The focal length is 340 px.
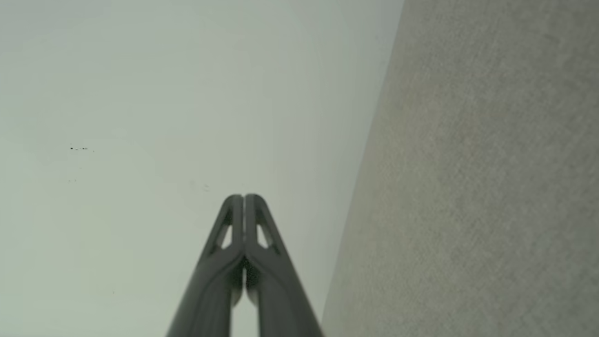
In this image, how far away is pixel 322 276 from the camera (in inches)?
33.77

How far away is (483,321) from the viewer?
0.208m

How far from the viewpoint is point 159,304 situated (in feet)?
2.850

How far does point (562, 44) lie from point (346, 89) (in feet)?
1.441

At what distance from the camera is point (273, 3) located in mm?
512

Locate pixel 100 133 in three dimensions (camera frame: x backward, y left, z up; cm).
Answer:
(-59.0, 37.7, 6.9)

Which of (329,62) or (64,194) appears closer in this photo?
(329,62)

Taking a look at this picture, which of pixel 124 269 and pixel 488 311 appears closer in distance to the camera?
pixel 488 311

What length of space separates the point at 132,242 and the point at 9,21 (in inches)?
19.79

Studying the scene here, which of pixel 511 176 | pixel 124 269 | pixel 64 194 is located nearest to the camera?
pixel 511 176

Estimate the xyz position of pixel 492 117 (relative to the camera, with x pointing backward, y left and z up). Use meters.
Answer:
(-0.208, -0.107, 0.028)

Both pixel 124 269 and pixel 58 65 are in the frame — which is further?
pixel 124 269

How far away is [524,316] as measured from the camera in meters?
0.180

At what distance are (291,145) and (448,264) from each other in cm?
43.4

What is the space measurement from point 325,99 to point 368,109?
0.261ft

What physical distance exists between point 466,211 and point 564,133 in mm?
75

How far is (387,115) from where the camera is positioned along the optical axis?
352 millimetres

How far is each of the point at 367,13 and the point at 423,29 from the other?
275 millimetres

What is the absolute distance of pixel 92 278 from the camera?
30.90 inches

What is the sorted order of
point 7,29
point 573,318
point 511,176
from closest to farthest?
point 573,318 → point 511,176 → point 7,29

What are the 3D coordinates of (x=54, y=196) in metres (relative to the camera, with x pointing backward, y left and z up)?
(-0.647, 0.531, -0.059)

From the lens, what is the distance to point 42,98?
21.21 inches

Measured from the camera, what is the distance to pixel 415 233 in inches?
11.22
